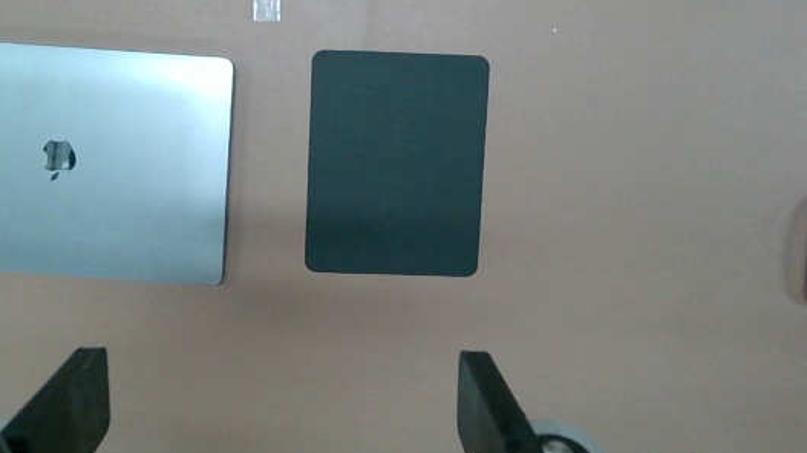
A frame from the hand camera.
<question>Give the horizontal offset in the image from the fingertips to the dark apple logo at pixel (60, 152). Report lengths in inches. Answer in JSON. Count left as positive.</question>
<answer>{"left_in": 9.0}</answer>
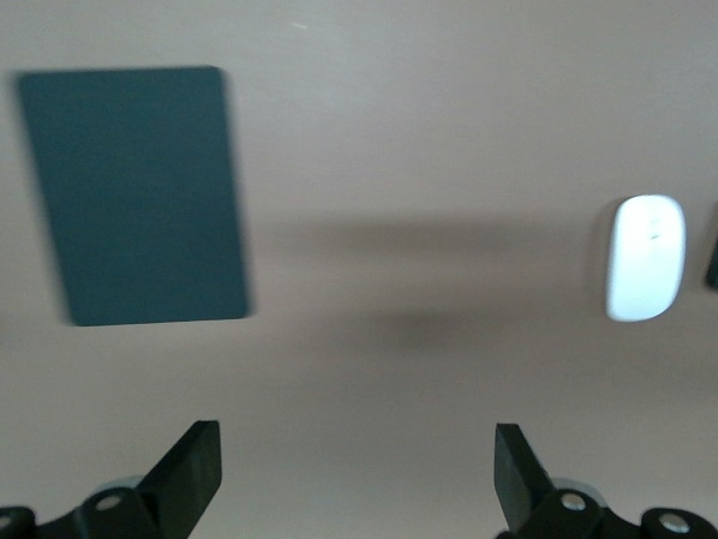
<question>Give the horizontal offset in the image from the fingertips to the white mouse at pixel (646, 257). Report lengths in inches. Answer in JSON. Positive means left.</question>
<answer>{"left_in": -9.1}</answer>
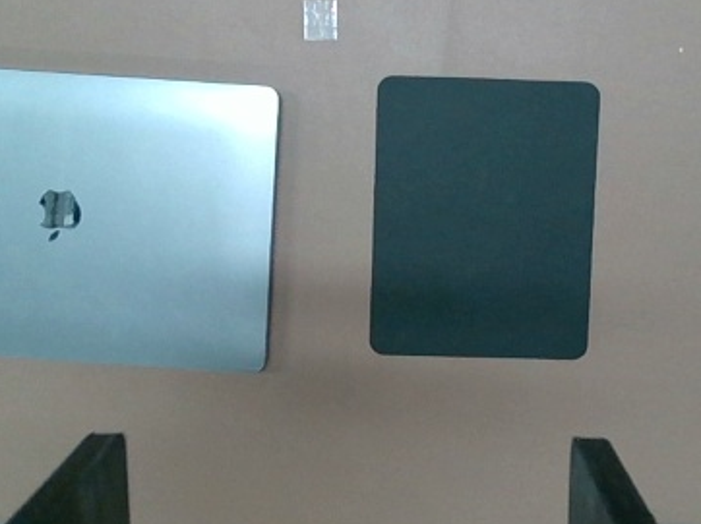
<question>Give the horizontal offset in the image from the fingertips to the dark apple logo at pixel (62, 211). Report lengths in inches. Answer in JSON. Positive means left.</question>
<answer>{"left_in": 9.2}</answer>
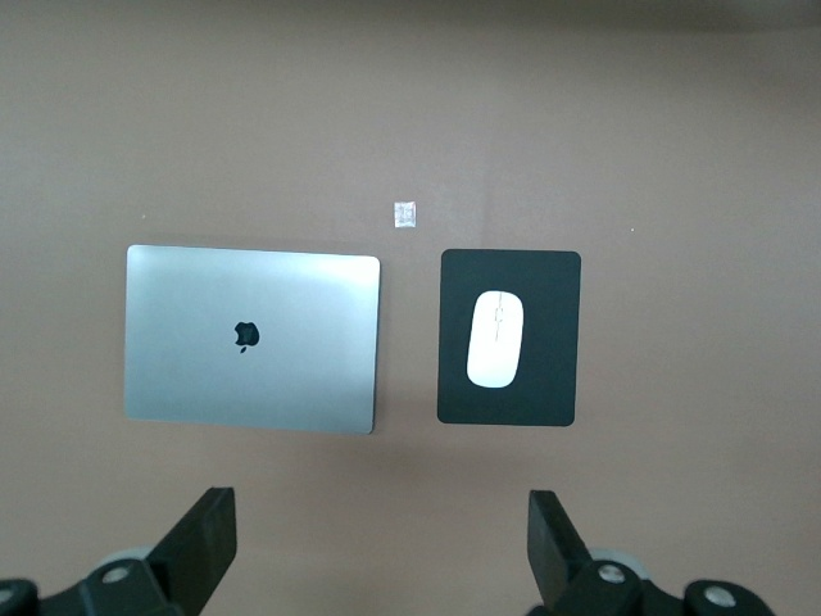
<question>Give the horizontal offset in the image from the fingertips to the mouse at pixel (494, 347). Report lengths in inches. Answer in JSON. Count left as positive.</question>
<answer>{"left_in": -4.1}</answer>
